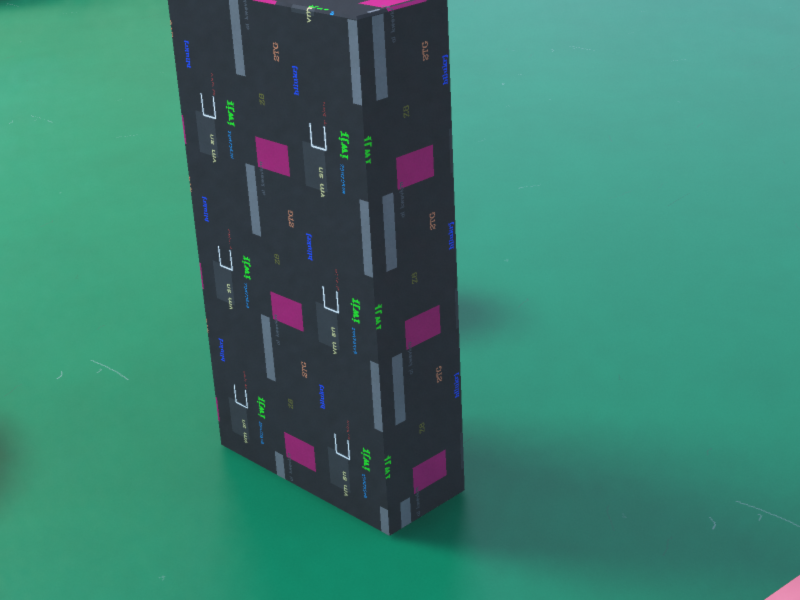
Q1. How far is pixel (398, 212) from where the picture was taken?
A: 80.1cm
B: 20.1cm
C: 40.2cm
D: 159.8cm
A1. C

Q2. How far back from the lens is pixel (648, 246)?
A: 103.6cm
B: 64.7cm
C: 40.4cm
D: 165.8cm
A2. B

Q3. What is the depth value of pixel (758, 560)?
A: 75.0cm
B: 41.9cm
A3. B

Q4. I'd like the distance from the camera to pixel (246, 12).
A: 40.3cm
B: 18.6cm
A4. A

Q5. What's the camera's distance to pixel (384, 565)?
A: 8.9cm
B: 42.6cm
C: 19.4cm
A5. B

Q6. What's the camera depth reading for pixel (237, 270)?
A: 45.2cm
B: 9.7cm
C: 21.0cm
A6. A

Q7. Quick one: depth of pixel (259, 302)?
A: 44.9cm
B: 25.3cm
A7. A

